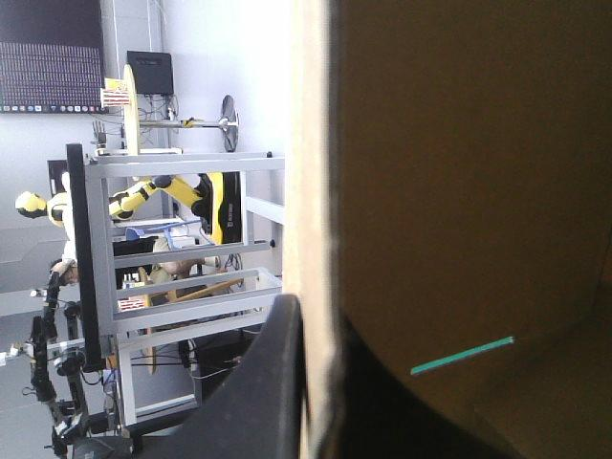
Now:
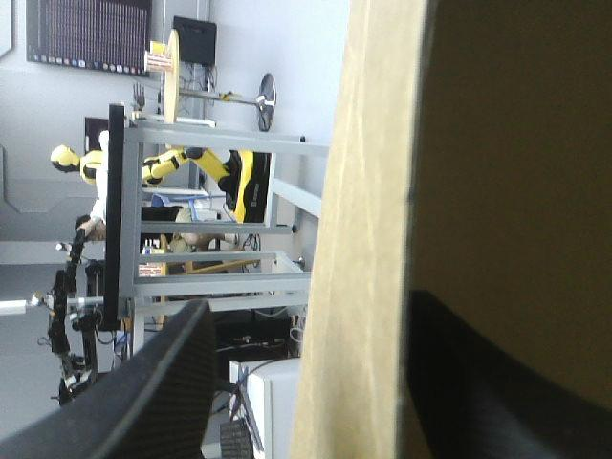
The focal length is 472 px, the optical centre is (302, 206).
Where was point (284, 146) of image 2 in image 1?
[252, 164]
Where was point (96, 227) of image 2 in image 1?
[70, 268]
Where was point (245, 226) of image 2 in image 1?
[224, 247]
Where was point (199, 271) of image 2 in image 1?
[183, 298]
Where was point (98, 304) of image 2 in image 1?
[81, 346]
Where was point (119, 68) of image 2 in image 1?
[77, 108]
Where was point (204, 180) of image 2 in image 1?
[177, 207]
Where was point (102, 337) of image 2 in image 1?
[89, 378]
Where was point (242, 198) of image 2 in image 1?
[217, 220]
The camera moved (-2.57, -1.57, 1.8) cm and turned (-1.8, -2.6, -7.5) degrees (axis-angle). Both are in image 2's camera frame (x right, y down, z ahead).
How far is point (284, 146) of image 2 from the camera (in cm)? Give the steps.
Same point in image 1: (252, 164)
Lens distortion: small
With the camera's turn undone = (252, 164) rotated by (1.8, 2.6, 7.5) degrees = (280, 144)
Parallax in x = 280 - 284 = -4 px, too small to triangulate
Depth by eye ~ 234.2 cm
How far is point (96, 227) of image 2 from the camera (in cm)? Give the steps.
Same point in image 1: (70, 268)
Lens distortion: small
With the camera's turn undone = (70, 268) rotated by (1.8, 2.6, 7.5) degrees = (92, 223)
Parallax in x = 92 - 96 = -4 px, too small to triangulate
Depth by eye ~ 280.4 cm
